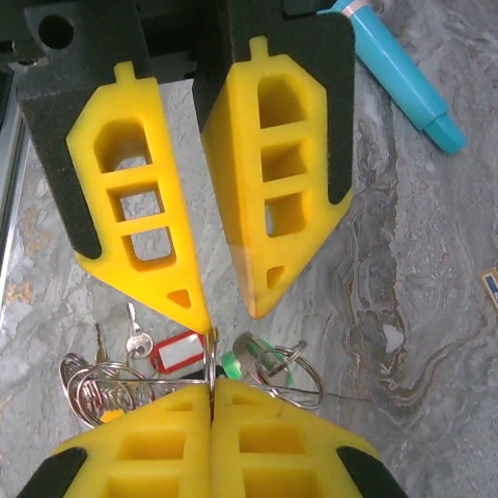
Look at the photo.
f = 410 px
Input: Say whether the keys @ (173, 355) is left of the gripper. Return a boolean.
Output: true
Input: How far into the scene is the keys @ (173, 355), counting from the camera?
Output: 280 mm
